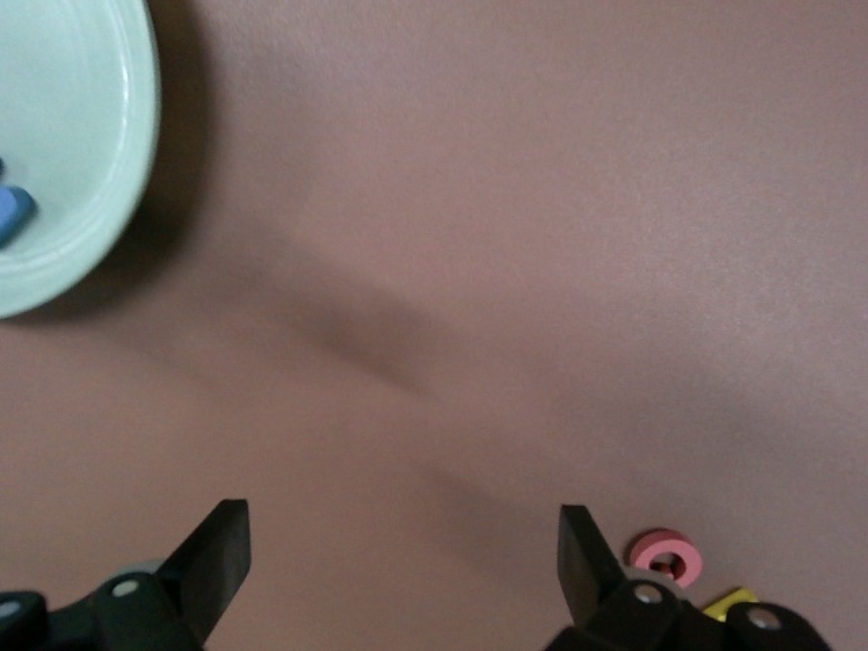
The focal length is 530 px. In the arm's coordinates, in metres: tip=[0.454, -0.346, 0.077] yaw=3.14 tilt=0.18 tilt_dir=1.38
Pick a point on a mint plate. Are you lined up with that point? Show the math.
Mint plate: at (82, 122)
Where the gripper would land: (422, 415)
Gap right in the picture ~ -0.132 m
Gap up in the picture ~ 0.132 m
Picture right, in the arm's axes = (cos(yaw), sin(yaw)) = (cos(3.14), sin(3.14)) = (-1.000, 0.002)
Picture up, in the arm's axes = (-sin(yaw), cos(yaw)) = (-0.002, -1.000)
Move = gap right * picture right + gap up * picture up = -0.132 * (-1.000, 0.002) + 0.132 * (-0.002, -1.000) = (0.132, -0.132) m
New position = tip + move = (0.454, -0.346) + (0.132, -0.132) = (0.586, -0.478) m
Distance to move = sqrt(0.132**2 + (-0.132)**2) = 0.187 m
Lined up (within 0.02 m)? 0.187 >= 0.02, so no
